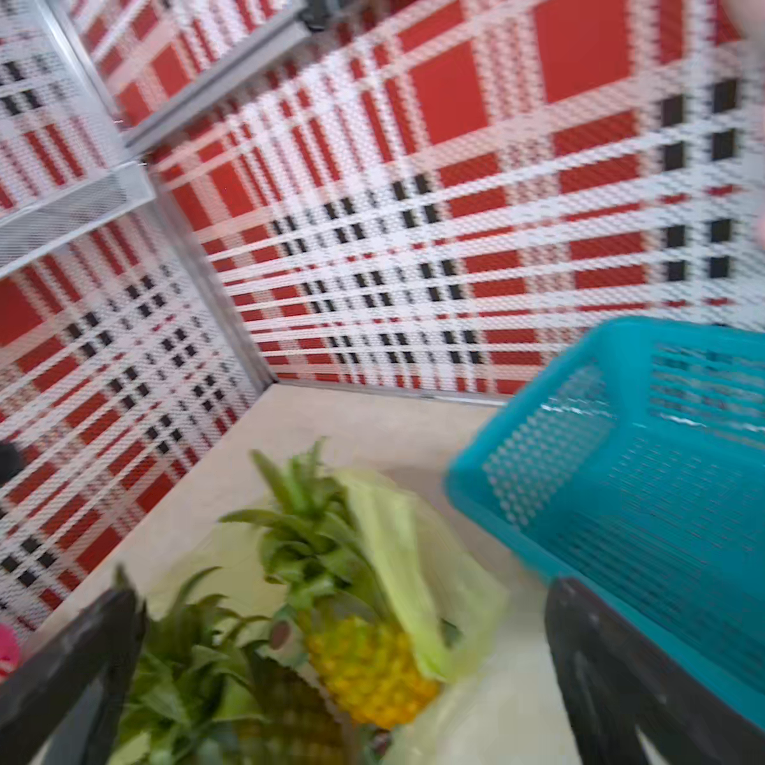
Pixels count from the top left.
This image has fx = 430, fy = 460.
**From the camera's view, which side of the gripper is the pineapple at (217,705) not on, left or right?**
right

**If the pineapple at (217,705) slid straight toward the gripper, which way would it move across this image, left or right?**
right

